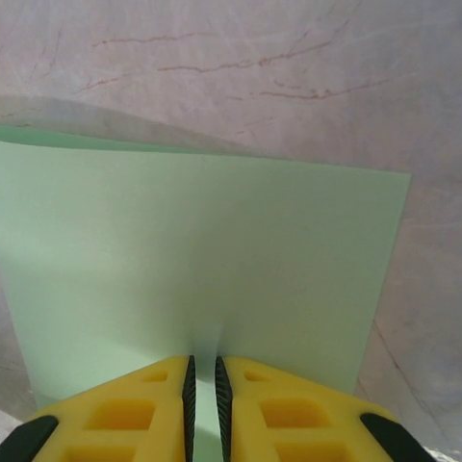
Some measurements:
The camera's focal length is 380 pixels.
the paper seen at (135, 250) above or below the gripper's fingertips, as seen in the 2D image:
above
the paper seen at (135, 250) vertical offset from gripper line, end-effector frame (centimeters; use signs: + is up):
3.1
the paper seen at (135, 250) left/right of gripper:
left
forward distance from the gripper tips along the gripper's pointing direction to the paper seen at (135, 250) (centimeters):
0.7
